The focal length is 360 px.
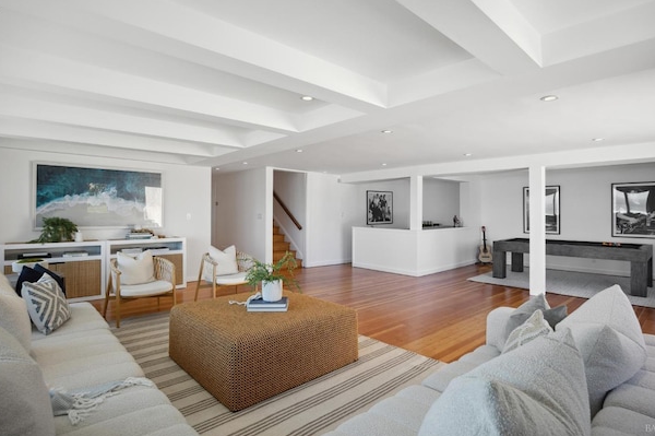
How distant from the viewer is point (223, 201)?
361 inches

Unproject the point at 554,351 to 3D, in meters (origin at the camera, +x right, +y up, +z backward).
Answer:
(0.73, -0.43, -1.15)

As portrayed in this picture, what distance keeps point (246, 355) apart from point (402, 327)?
2.23 meters

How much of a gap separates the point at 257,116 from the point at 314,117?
23.6 inches

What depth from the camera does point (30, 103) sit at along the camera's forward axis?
3526 mm

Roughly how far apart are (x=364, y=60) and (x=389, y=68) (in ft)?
0.75

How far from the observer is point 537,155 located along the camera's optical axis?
5.70 metres

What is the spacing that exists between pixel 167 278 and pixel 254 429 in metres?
2.96

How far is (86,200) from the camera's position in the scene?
564 centimetres

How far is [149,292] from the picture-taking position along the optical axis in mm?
4231

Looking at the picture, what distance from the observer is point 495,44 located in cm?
190

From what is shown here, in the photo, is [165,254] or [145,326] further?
[165,254]

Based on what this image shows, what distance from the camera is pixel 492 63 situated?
2.12m

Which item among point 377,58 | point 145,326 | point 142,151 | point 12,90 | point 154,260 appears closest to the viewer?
point 377,58

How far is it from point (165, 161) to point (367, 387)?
528 cm

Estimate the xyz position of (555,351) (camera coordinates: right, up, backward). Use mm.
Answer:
(733, -428, -1150)

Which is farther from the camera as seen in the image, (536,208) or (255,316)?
(536,208)

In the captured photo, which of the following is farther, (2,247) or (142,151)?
(142,151)

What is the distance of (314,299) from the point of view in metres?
3.45

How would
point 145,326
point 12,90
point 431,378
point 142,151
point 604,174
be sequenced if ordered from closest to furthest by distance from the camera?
point 431,378 → point 12,90 → point 145,326 → point 142,151 → point 604,174

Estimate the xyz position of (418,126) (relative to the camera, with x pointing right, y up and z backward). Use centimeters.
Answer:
(104, 105, -405)

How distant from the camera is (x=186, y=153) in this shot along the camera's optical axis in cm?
560

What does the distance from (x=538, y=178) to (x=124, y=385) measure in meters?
6.06
